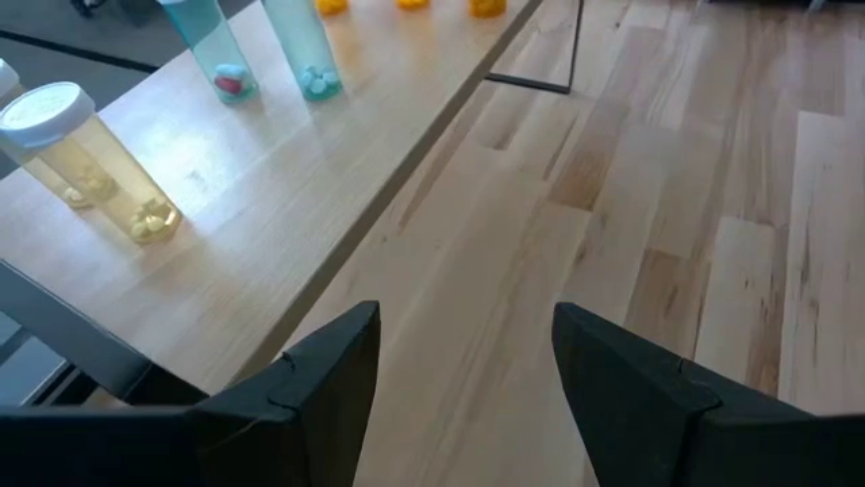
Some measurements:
Prompt: Tell me the sideways distance I'd have to cover to line up with the white cap at (x=52, y=108).
Response: Left: 135 mm.

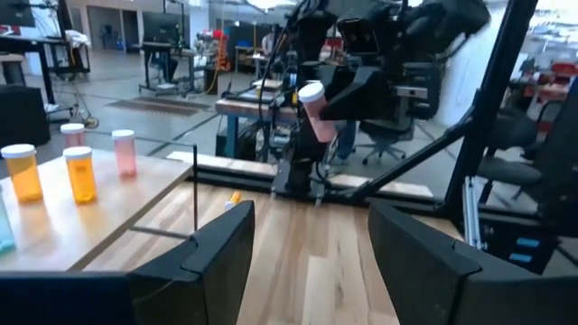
Prompt: Tell me the sideways distance I'd have to cover to line up with the white round cap at (x=14, y=152).
Response: Left: 303 mm.

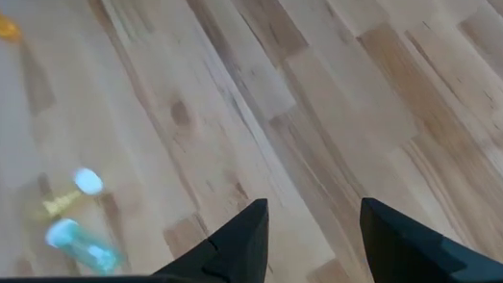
Prompt: Tell me the sideways distance I'd have to cover to line up with the white cap at (x=88, y=181).
Response: Left: 206 mm.

